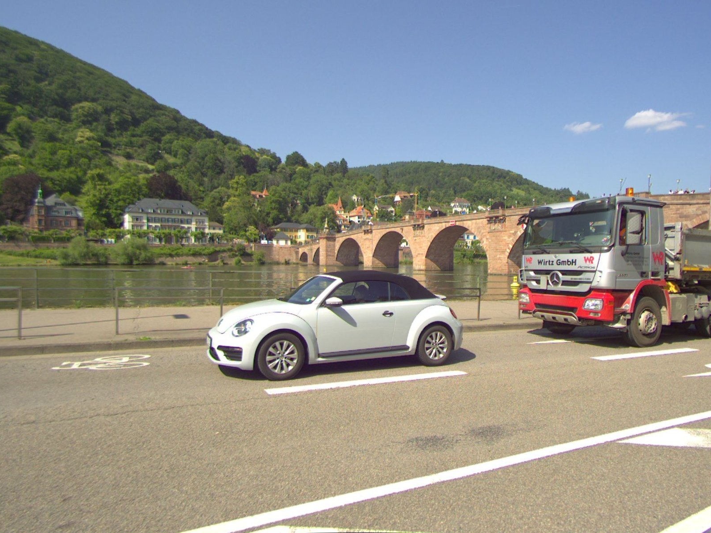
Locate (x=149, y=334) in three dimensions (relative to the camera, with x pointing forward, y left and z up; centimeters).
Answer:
(838, 391, -124)

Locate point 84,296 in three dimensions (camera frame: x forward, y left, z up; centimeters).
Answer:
(1234, 754, -80)

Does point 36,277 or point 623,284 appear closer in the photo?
point 623,284

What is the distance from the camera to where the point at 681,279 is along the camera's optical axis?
1126 cm

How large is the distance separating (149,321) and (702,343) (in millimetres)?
12039

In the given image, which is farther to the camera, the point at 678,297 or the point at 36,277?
the point at 36,277

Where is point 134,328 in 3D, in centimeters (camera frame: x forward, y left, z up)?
(914, 458, -123)

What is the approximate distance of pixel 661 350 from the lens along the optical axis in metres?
8.32

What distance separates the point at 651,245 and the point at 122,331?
11044 mm

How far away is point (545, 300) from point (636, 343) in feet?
6.47

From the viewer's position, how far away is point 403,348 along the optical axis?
6.77 metres

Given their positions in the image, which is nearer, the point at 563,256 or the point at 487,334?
the point at 563,256

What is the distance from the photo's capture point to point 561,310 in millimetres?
9497

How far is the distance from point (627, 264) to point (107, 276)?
13.1 metres

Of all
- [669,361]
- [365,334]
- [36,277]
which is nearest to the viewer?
[365,334]

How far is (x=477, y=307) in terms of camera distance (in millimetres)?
14767

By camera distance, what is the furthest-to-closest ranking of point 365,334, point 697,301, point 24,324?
point 697,301 > point 24,324 > point 365,334

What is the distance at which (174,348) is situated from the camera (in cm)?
795

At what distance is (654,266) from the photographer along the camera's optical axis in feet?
30.3

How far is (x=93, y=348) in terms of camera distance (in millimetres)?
7778

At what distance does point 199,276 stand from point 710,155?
19.4 metres

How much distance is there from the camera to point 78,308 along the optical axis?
1152cm

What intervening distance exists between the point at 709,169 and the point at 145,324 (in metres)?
20.2
